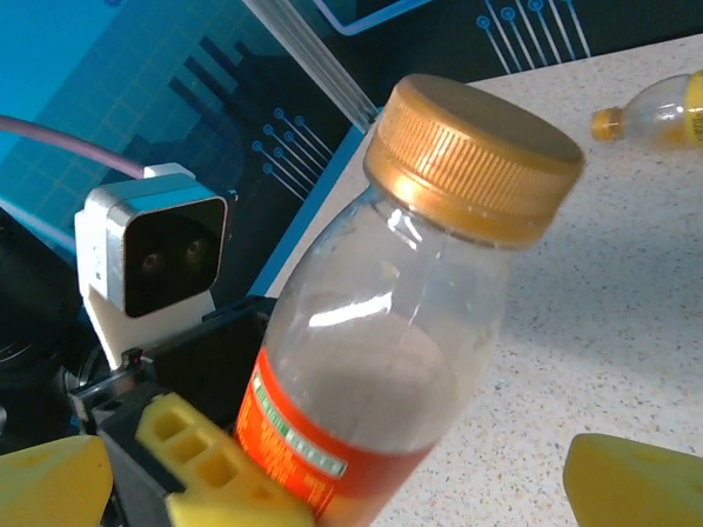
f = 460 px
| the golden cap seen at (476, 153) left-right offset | right 0.9in |
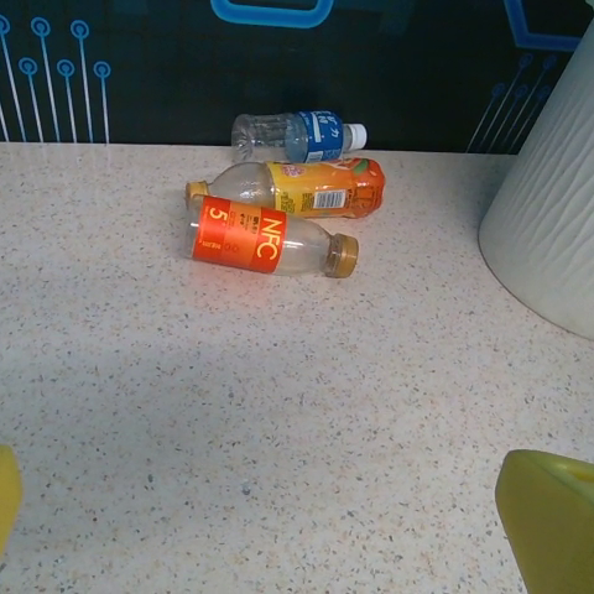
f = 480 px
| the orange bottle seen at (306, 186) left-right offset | right 1.8in |
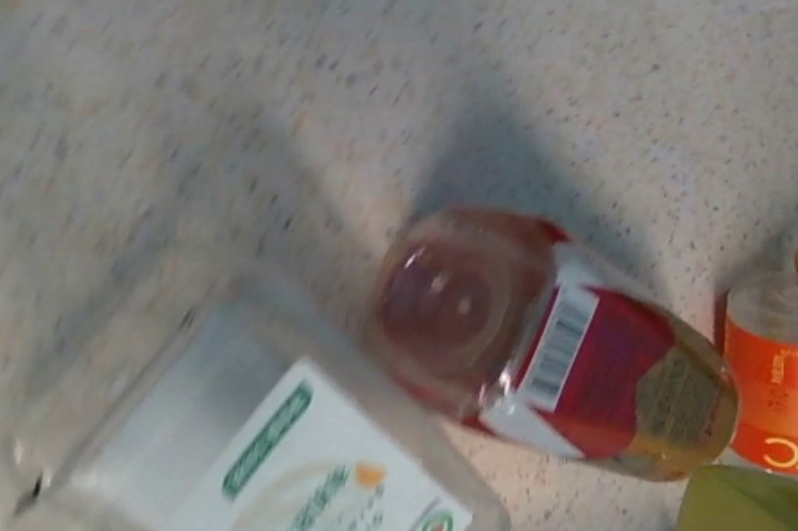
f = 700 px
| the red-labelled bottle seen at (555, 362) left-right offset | right 2.5in |
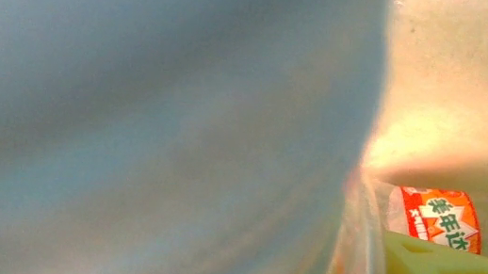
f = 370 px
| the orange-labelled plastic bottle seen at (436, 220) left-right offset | right 5.2in |
